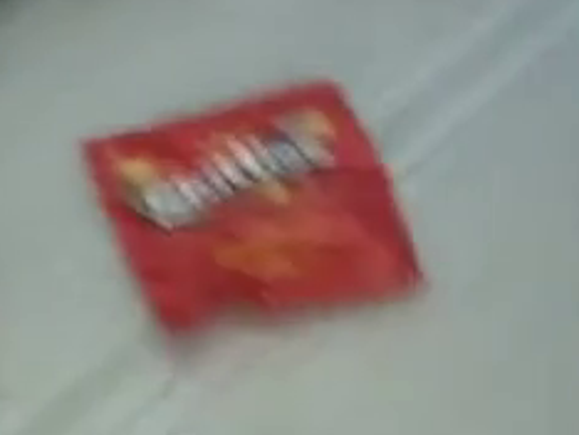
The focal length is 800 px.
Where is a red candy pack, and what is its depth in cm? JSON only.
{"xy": [246, 186], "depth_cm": 23.3}
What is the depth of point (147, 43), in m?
0.252
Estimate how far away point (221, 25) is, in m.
0.258
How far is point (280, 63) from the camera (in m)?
0.258
